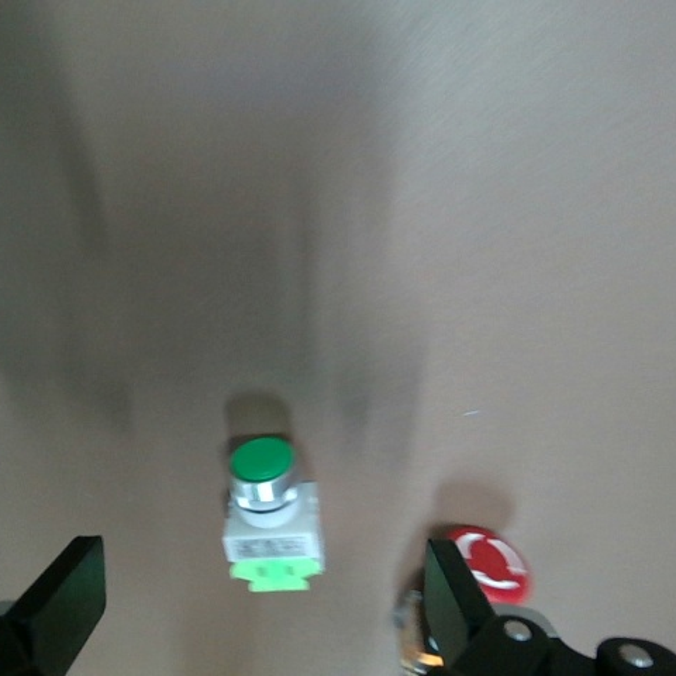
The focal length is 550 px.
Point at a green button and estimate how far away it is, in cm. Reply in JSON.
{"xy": [264, 458], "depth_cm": 19.5}
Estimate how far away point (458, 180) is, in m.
0.170
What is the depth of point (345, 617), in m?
0.265
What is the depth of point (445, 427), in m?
0.218
